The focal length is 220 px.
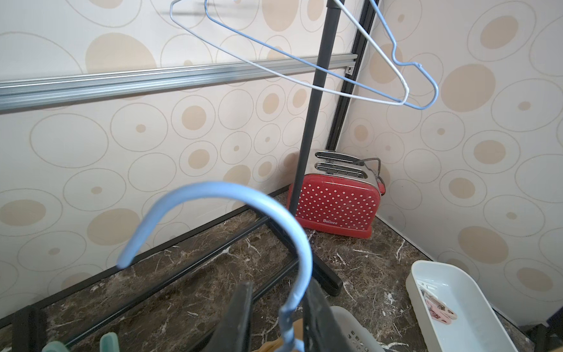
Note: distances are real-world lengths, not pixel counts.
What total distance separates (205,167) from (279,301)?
379mm

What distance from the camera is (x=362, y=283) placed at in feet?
1.948

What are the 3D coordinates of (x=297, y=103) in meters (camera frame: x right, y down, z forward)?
(0.051, -0.219, 0.691)

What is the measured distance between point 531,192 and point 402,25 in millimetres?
505

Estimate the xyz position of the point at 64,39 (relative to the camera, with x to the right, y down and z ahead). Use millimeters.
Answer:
(-323, -190, 310)

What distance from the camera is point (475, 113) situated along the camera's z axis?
0.544 meters

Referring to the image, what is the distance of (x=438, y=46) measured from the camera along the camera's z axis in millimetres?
560

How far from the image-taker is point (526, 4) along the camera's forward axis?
17.07 inches

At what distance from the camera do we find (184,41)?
0.405 meters

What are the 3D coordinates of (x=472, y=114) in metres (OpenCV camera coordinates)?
(0.479, -0.146, 0.549)

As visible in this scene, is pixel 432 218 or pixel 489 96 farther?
pixel 432 218

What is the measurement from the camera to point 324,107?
781 mm

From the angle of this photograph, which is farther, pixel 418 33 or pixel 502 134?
pixel 418 33

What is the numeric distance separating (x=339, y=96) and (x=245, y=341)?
83.4cm

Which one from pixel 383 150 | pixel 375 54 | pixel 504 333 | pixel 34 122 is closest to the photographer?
pixel 34 122

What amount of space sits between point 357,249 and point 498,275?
0.370 meters

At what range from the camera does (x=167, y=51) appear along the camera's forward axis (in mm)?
397

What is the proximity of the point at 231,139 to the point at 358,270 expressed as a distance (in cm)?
49.6

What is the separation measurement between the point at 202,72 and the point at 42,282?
0.564 metres

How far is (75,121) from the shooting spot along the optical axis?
370 mm

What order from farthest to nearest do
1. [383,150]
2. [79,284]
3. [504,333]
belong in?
1. [383,150]
2. [79,284]
3. [504,333]

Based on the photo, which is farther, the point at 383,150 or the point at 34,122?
the point at 383,150

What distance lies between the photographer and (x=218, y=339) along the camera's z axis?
64mm
